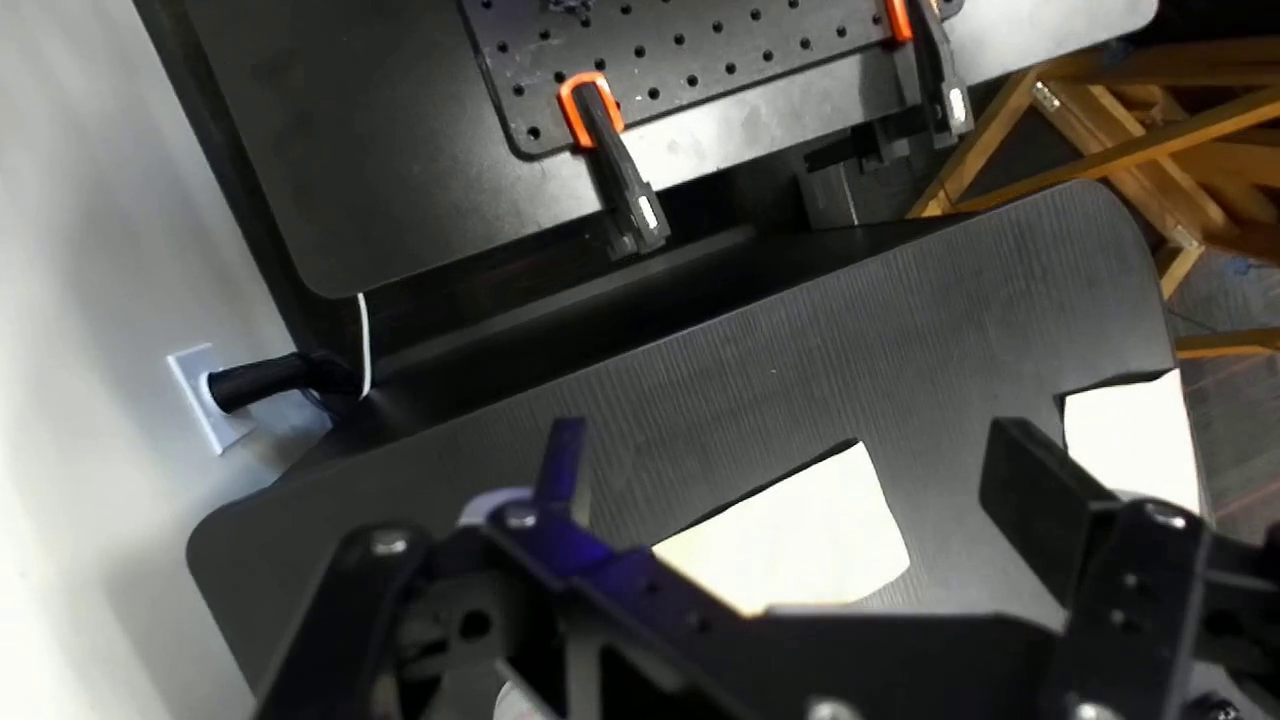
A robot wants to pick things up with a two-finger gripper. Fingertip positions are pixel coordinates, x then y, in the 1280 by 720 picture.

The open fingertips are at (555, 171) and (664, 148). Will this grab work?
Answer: Yes

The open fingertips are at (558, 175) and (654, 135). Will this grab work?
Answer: Yes

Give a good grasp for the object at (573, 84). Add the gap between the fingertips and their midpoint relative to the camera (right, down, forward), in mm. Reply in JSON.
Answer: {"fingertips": [[587, 175], [644, 151]], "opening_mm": 38, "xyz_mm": [-18, -121, 444]}

